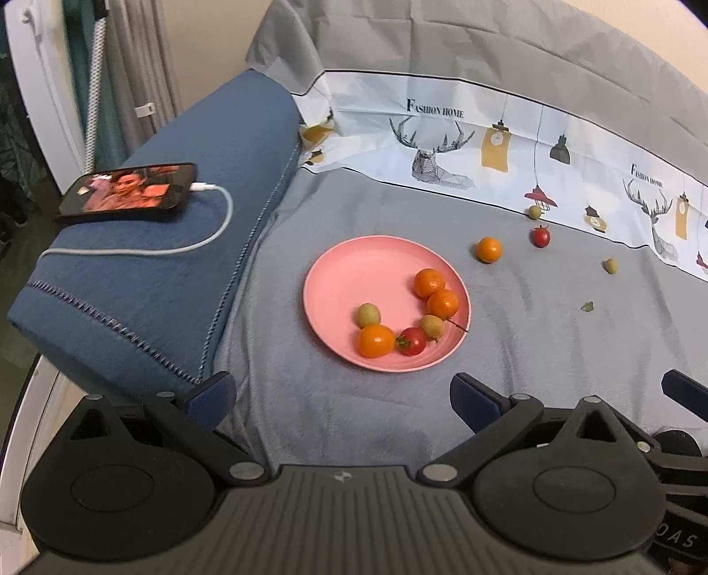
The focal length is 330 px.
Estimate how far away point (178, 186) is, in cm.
27.3
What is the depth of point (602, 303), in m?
0.419
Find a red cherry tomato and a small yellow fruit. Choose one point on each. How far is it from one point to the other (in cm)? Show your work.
Red cherry tomato: pixel (411, 342), depth ≈ 34.8 cm
Small yellow fruit: pixel (610, 264), depth ≈ 45.7 cm
Difference in the image plane ≈ 42.8 cm
Depth difference = 45.7 − 34.8 = 10.9 cm
Straight-line distance = √(difference in the image plane² + depth difference²) = √(42.8² + 10.9²) = 44.2 cm
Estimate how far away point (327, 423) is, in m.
0.311
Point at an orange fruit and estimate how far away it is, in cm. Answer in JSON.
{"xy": [429, 280], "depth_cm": 39.5}
